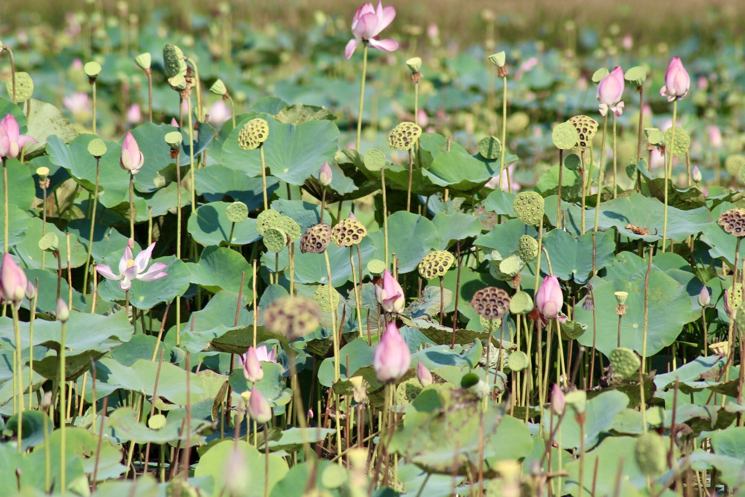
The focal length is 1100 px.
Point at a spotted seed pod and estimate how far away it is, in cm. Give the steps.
Pixel: (292, 317)
Edge pixels: (263, 318), (320, 315)
Span in pixels = √((320 − 263)² + (318 − 315)²) = 57 px
Physical span ≈ 8.8 cm
Depth = focal length × physical span ÷ span in pixels = 1100 × 8.8 ÷ 57 = 169.8 cm
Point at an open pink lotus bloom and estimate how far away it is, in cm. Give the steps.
Pixel: (134, 268)
Edge pixels: (99, 273), (168, 264)
Span in pixels = √((168 − 99)² + (273 − 264)²) = 70 px
Physical span ≈ 14.5 cm
Depth = focal length × physical span ÷ span in pixels = 1100 × 14.5 ÷ 70 = 227.9 cm
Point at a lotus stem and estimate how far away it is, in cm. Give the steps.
Pixel: (668, 172)
Edge pixels: (662, 251), (676, 99)
Span in pixels = √((676 − 662)² + (251 − 99)²) = 153 px
Physical span ≈ 38.1 cm
Depth = focal length × physical span ÷ span in pixels = 1100 × 38.1 ÷ 153 = 273.9 cm
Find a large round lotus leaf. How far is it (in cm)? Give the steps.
Pixel: (644, 218)
Edge pixels: (569, 214), (711, 223)
Span in pixels = √((711 − 569)² + (223 − 214)²) = 142 px
Physical span ≈ 34.8 cm
Depth = focal length × physical span ÷ span in pixels = 1100 × 34.8 ÷ 142 = 269.6 cm
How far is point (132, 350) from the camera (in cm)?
234.4
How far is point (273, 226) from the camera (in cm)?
236.1
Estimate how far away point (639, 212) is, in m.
2.712
